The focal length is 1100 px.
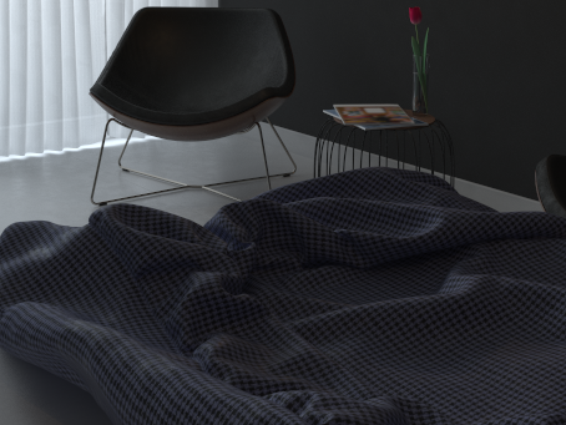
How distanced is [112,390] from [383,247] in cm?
64

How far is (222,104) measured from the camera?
439 centimetres

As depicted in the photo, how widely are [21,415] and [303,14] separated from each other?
342 centimetres

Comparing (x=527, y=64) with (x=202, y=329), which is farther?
(x=527, y=64)

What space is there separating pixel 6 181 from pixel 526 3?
216 cm

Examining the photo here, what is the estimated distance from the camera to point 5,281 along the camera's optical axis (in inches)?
68.1

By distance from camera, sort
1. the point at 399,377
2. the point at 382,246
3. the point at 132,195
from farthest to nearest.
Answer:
the point at 132,195
the point at 382,246
the point at 399,377

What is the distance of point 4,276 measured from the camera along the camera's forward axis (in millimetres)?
1741

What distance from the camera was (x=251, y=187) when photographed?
4.42 m

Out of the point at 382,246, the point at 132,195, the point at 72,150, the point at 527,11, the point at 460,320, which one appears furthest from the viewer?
the point at 72,150

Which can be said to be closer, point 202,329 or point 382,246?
point 202,329

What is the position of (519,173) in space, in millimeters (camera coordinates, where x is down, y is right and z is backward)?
(-141, 823, -3952)

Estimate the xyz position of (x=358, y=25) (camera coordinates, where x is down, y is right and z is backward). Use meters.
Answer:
(-0.76, 0.31, -4.49)

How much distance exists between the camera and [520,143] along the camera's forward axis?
3.92 meters

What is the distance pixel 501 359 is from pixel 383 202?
428 mm

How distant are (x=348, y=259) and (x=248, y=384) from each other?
443 mm

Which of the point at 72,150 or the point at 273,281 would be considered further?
the point at 72,150

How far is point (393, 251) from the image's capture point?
5.99 feet

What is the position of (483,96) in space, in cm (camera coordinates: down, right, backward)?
(-42, 72, -402)

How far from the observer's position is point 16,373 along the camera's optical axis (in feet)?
5.59

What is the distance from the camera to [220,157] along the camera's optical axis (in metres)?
4.89

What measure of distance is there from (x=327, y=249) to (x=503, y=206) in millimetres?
2305

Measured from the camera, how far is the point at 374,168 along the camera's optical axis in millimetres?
2073
